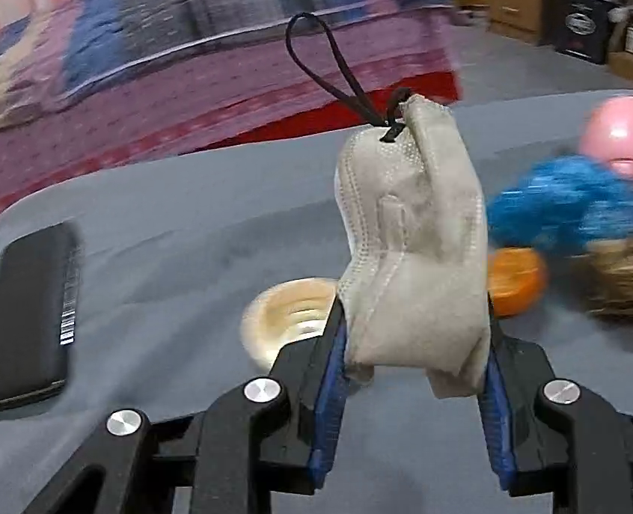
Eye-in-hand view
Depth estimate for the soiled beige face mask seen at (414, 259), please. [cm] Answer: 10.0
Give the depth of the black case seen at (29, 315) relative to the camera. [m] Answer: 0.273
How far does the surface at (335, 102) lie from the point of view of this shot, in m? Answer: 1.148
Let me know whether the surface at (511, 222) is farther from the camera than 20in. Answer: no
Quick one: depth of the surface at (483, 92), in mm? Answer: 1618
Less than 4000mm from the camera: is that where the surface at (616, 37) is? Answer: yes
